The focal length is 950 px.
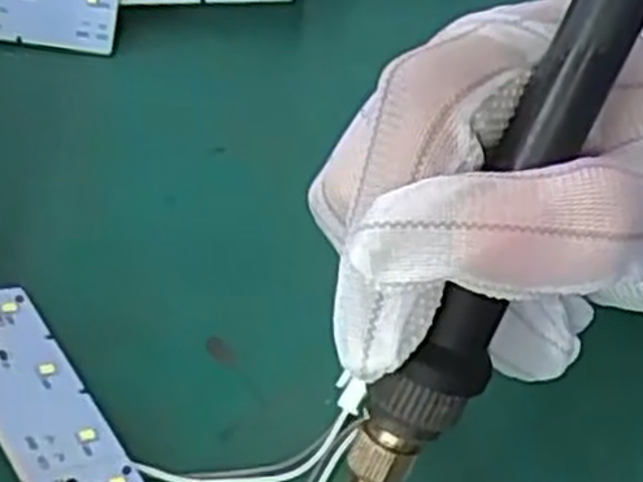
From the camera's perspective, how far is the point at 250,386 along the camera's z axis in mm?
269

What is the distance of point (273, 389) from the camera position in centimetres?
26.7

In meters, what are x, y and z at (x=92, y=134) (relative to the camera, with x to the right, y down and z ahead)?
(-0.070, -0.034, 0.332)

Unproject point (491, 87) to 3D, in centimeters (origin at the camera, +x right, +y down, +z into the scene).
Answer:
(3.0, -2.7, 16.4)

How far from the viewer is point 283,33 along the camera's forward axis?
1.110 feet

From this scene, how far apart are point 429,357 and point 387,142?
1.58 inches

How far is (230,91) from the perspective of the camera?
329 mm

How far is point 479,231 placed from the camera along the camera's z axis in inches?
6.08

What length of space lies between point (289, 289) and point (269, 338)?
0.015 metres

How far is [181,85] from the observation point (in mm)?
334

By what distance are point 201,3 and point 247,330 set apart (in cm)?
12.4

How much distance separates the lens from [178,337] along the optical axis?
0.281 m

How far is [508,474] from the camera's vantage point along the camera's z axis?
237mm

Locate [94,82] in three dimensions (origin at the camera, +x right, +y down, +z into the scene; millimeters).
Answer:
(-72, -53, 343)

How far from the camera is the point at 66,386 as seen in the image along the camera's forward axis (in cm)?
26.6
